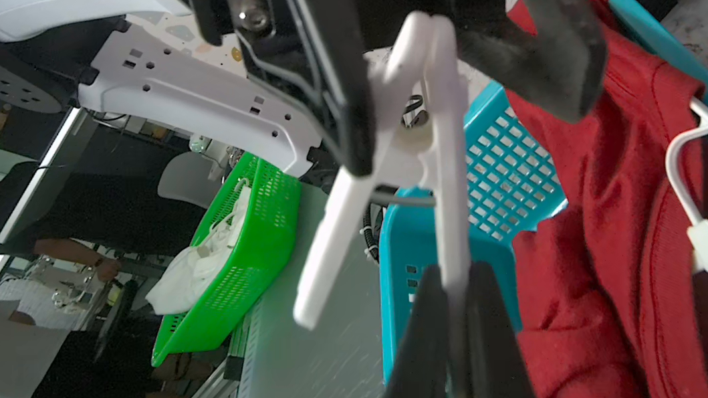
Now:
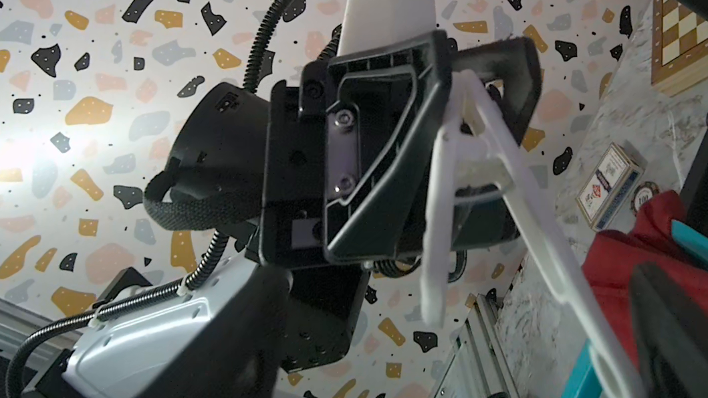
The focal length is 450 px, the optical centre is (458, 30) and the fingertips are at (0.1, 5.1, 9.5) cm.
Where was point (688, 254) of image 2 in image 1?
[618, 21]
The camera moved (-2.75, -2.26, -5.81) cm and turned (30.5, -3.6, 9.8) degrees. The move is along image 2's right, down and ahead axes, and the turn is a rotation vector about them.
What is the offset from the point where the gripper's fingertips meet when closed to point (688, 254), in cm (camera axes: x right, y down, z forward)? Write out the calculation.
Same point in image 1: (618, 21)
Lens distortion: small
With the camera's turn undone = (618, 21) rotated by (-30.5, 3.6, -9.8) degrees = (693, 248)
Parallax in y = 248 − 254 = -6 px, too small to triangulate
Depth ≈ 29.9 cm
Right of the camera ≈ 15.3 cm
Down from the camera ≈ 13.9 cm
Offset = (right, down, depth) − fingertips = (15.3, 13.9, 29.9) − (0.1, 5.1, 9.5) = (15.2, 8.8, 20.4) cm
Between the fingers? no
